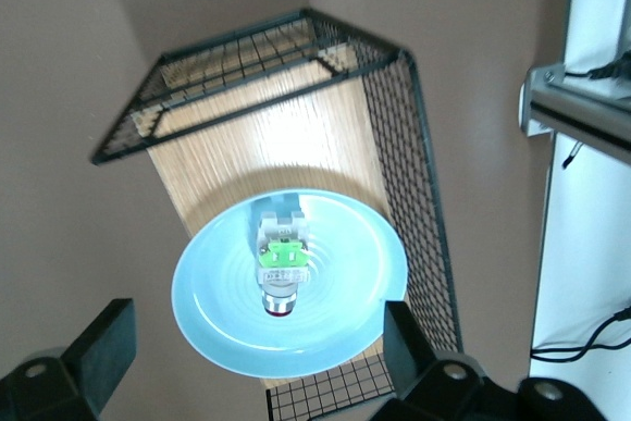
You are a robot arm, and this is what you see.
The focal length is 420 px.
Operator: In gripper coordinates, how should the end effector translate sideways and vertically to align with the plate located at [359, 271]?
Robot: 0.069 m to the right, then 0.040 m down.
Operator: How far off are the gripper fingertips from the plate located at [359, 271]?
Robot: Around 0.192 m.
